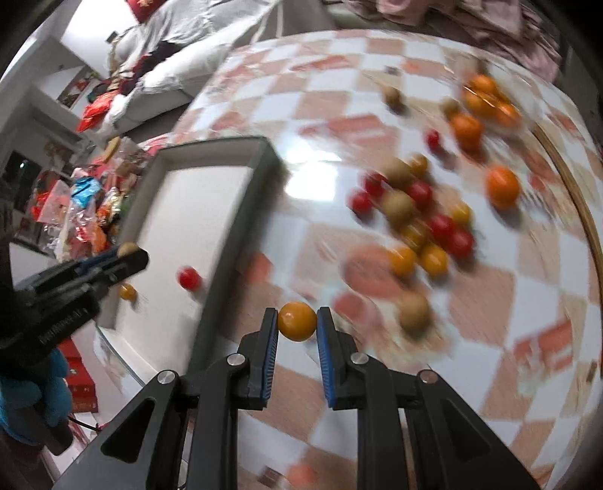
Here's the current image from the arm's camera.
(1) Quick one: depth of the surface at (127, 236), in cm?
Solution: Looks like 27.2 cm.
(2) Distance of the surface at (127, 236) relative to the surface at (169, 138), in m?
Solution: Straight line: 0.202 m.
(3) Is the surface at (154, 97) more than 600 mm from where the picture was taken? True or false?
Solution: true
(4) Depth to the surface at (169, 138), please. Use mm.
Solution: Its depth is about 340 mm.
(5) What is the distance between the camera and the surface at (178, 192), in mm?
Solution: The depth is 274 mm.
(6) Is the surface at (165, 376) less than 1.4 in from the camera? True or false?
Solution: false
